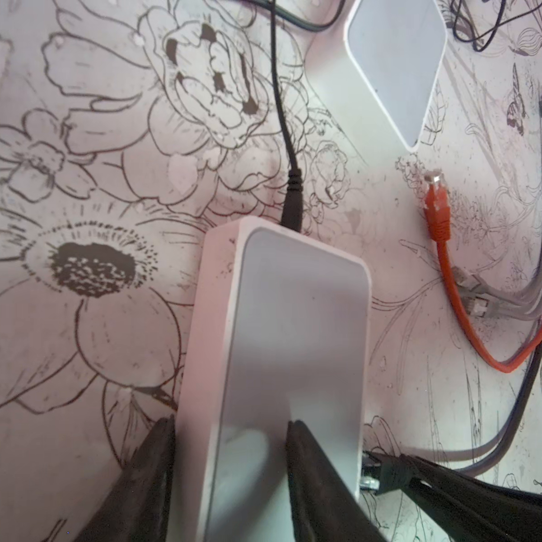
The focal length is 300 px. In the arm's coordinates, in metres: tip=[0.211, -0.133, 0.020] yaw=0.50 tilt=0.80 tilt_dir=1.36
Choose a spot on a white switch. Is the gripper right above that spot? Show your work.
White switch: at (282, 338)
Spot straight below the gripper: (226, 440)
Error right in the picture ≈ 0.011 m
Error up in the picture ≈ 0.029 m
Picture right, in the arm's axes = (cos(yaw), sin(yaw)) = (cos(0.50), sin(0.50)) = (0.878, 0.479)
Picture up, in the arm's axes = (-sin(yaw), cos(yaw)) = (-0.479, 0.878)
Move = error right * picture right + error up * picture up = 0.011 * (0.878, 0.479) + 0.029 * (-0.479, 0.878) = (-0.004, 0.031) m
New position = tip + move = (0.211, -0.133) + (-0.004, 0.031) = (0.207, -0.102) m
Length of the move = sqrt((-0.004)^2 + 0.031^2) = 0.031 m
Lined up (within 0.02 m)? 0.031 >= 0.02, so no
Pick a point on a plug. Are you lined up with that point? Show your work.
Plug: at (371, 481)
Spot straight below the gripper: (226, 440)
Error right in the picture ≈ 0.068 m
Error up in the picture ≈ -0.029 m
Picture right, in the arm's axes = (cos(yaw), sin(yaw)) = (cos(0.50), sin(0.50)) = (0.878, 0.479)
Picture up, in the arm's axes = (-sin(yaw), cos(yaw)) = (-0.479, 0.878)
Move = error right * picture right + error up * picture up = 0.068 * (0.878, 0.479) + (-0.029) * (-0.479, 0.878) = (0.074, 0.007) m
New position = tip + move = (0.211, -0.133) + (0.074, 0.007) = (0.285, -0.126) m
Length of the move = sqrt(0.074^2 + 0.007^2) = 0.074 m
Lined up (within 0.02 m)? 0.074 >= 0.02, so no
